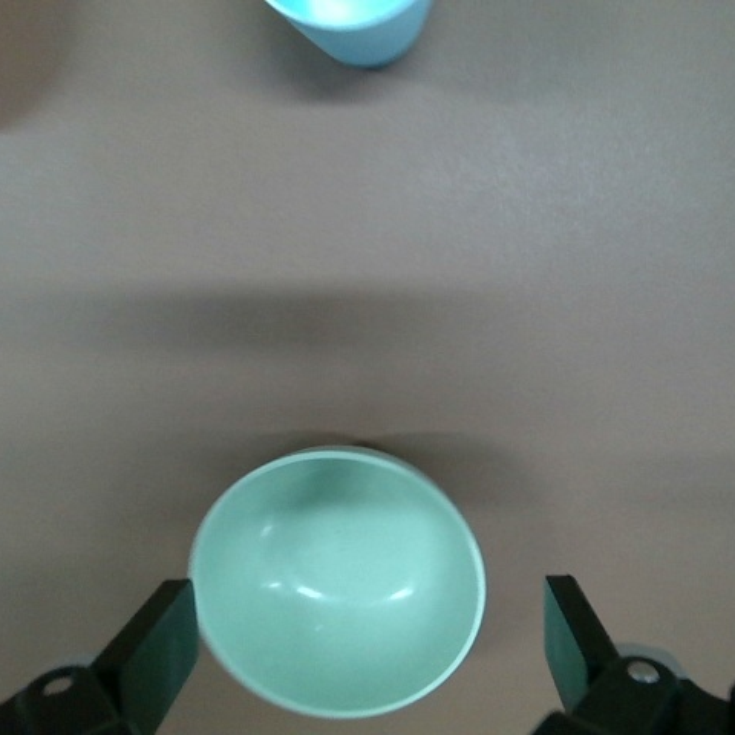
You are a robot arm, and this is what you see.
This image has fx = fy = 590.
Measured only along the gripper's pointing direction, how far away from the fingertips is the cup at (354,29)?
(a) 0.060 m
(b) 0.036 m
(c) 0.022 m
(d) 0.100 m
(a) 0.060 m
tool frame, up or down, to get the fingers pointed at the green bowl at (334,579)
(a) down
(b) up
(a) down
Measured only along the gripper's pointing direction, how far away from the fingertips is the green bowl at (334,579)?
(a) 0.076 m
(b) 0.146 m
(b) 0.146 m
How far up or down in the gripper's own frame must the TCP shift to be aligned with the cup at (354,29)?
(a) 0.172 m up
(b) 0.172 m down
(a) 0.172 m up
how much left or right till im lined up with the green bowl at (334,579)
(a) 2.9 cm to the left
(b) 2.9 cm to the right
(a) 2.9 cm to the left
